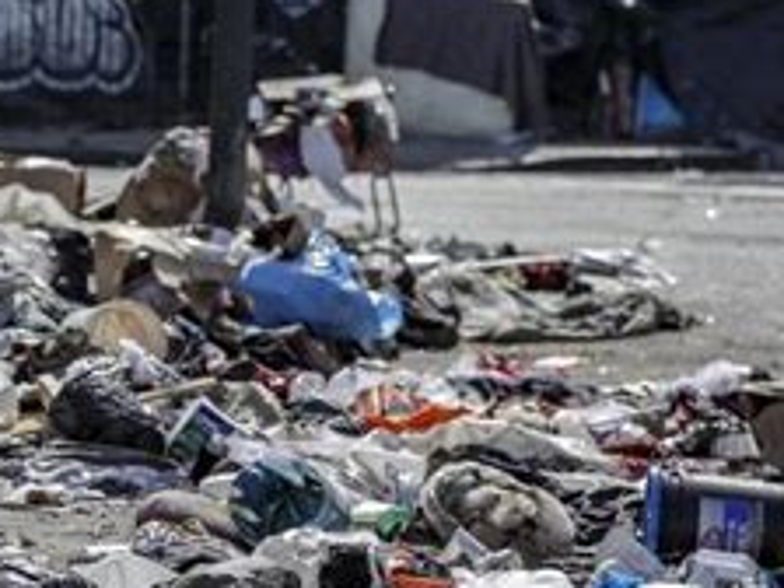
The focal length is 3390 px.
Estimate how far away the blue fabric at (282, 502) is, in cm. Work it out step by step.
Opposite edges: (230, 505), (345, 506)
Actual size ≈ 37.8 cm
Apparent size = √((345 − 230)² + (506 − 505)²) = 115 px
Depth = focal length × actual size / apparent size = 3390 × 37.8 / 115 = 1114.3 cm
